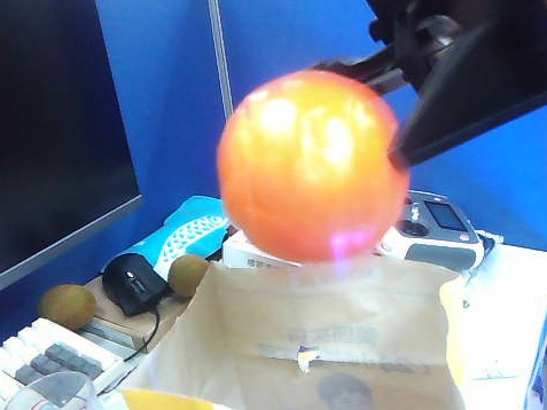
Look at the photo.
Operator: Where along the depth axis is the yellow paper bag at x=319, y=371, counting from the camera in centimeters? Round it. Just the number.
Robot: 32
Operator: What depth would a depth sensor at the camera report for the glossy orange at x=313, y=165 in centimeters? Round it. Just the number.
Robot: 19
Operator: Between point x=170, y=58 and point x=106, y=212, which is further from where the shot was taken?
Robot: point x=170, y=58
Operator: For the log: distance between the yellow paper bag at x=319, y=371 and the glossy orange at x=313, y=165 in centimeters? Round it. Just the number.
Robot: 18
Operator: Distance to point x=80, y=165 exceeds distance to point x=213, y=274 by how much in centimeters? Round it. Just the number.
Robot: 28
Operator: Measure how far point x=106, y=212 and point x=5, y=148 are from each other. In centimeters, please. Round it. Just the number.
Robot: 15
